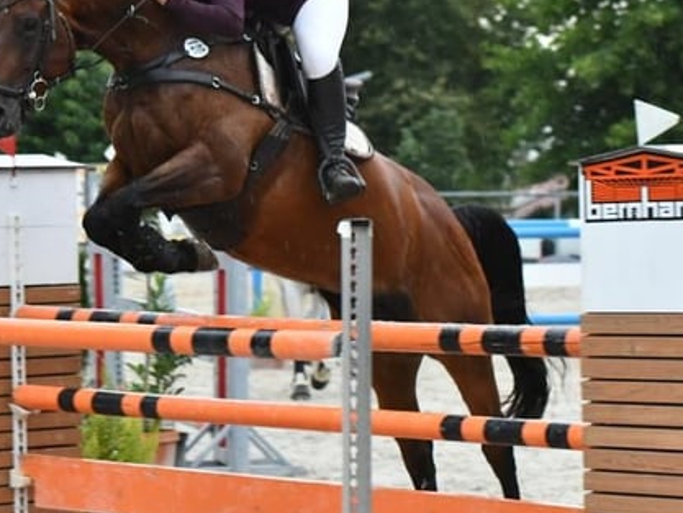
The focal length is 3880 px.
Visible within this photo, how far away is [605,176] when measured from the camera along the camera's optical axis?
297 inches

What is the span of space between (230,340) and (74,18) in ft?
7.48

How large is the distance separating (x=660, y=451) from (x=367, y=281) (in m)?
0.78

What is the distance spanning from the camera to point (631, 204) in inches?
295

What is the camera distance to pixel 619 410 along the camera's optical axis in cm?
760

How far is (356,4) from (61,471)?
227 feet

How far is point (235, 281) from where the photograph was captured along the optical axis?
1647cm

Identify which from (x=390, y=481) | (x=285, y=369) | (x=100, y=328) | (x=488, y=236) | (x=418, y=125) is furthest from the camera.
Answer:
(x=418, y=125)

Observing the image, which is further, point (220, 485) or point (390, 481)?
point (390, 481)

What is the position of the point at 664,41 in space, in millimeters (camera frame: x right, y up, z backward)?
(4776, 3176, -57463)

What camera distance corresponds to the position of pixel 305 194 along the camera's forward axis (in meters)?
11.1

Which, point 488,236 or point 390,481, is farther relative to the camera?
point 390,481

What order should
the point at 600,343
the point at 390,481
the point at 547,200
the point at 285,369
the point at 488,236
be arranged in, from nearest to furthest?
1. the point at 600,343
2. the point at 488,236
3. the point at 390,481
4. the point at 285,369
5. the point at 547,200

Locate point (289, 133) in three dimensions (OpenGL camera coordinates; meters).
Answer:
(-0.15, 0.35, -11.17)

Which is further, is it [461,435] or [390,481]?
[390,481]

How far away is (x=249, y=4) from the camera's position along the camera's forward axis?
36.9ft

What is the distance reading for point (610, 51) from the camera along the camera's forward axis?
187 ft

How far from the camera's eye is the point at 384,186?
37.8 feet

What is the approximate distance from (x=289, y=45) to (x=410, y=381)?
1.13 metres

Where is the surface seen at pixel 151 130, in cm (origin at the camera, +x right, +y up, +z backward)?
(-54, 36, -1094)

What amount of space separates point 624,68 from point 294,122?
4612 cm

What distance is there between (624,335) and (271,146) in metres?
3.63

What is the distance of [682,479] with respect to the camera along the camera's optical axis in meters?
7.40
